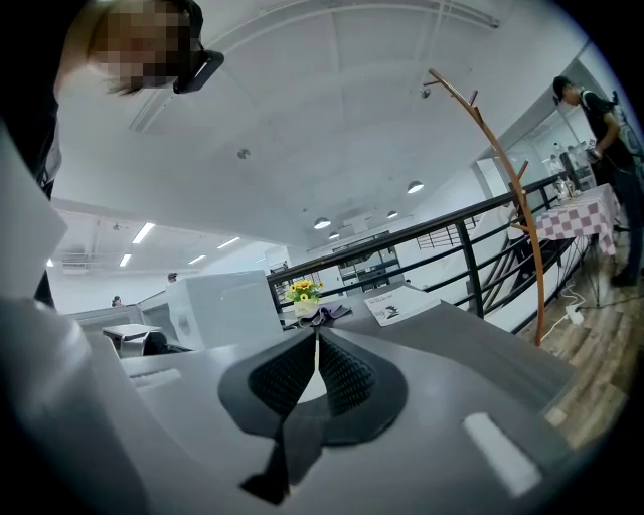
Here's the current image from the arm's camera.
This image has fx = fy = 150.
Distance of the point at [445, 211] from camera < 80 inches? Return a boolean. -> False
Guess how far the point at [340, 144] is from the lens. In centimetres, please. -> Approximately 296.2 centimetres.
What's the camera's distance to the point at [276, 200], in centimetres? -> Somewhere near 421.9 centimetres.
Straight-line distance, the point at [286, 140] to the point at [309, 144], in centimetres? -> roughly 51.2 centimetres
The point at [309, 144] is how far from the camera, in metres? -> Close to 2.777 metres.
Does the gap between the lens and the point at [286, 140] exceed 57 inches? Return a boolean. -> True
